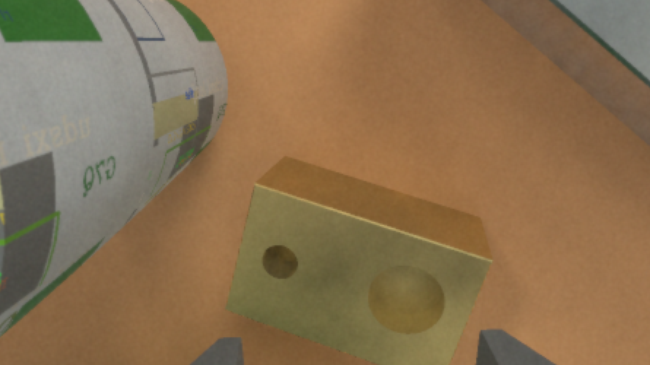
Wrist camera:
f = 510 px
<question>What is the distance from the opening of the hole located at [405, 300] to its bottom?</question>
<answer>1.2 cm</answer>
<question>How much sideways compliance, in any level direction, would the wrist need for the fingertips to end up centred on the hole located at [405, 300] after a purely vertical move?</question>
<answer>1.2 cm</answer>
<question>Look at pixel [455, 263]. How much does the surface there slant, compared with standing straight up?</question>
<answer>90°</answer>
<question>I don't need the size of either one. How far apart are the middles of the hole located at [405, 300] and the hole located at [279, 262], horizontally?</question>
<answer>4.2 cm</answer>
